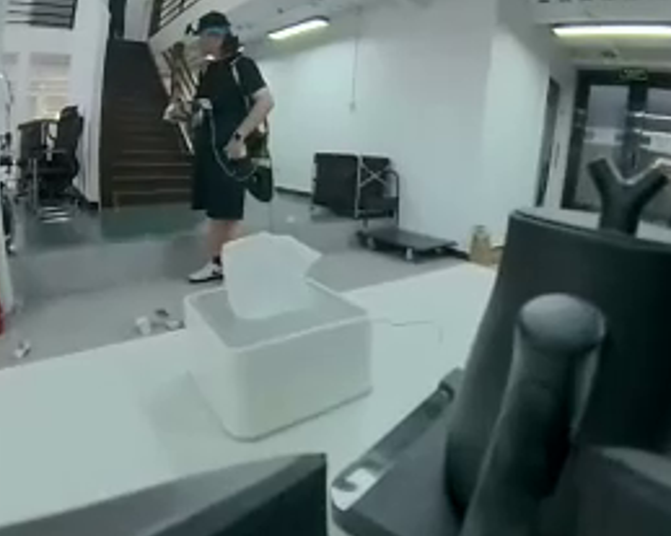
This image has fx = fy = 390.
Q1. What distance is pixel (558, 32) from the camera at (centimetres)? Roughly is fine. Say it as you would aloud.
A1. Three hundred one centimetres.

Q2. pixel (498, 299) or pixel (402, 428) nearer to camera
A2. Pixel (498, 299).

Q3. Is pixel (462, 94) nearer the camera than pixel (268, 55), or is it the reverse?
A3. Pixel (462, 94).

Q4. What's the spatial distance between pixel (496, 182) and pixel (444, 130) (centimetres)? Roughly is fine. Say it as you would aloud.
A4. Seventy-eight centimetres.

